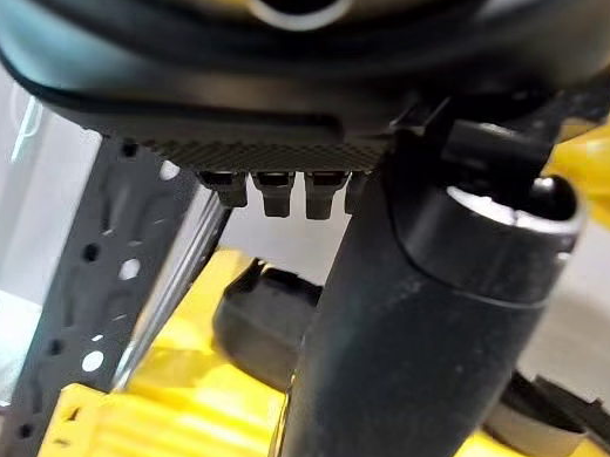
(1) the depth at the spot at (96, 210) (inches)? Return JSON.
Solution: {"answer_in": 8.3}
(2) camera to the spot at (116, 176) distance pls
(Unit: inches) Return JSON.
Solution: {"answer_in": 8.3}
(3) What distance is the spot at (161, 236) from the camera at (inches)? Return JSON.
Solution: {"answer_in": 8.4}
